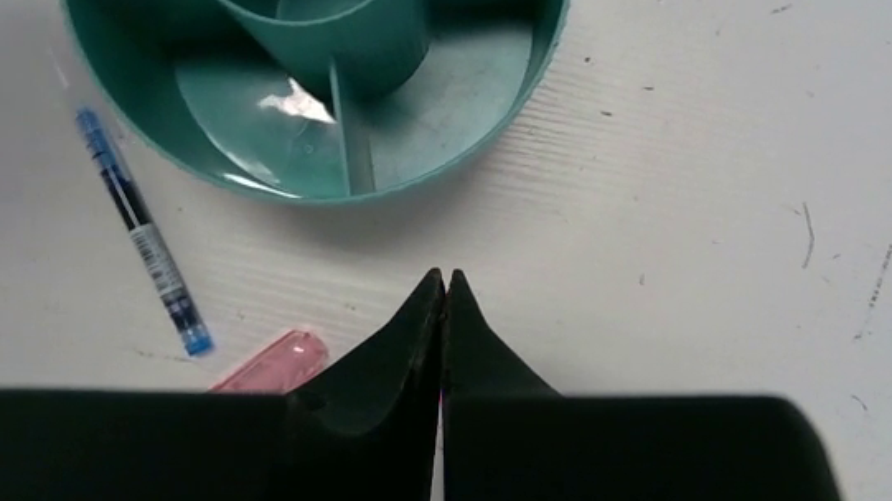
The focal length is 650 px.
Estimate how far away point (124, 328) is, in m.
0.27
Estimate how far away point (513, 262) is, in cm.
27.8
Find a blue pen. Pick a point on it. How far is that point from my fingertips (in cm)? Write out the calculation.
Where the fingertips would meet: at (444, 286), depth ~ 14.9 cm
Blue pen: at (177, 299), depth ~ 26.7 cm
Forward = object depth - fingertip depth = 26.7 - 14.9 = 11.8 cm
Right of the fingertips ~ -11.6 cm
Down from the fingertips ~ 1.9 cm
Straight-line distance = sqrt(forward**2 + right**2 + down**2) = sqrt(11.8**2 + (-11.6)**2 + 1.9**2) = 16.7 cm
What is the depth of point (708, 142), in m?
0.28
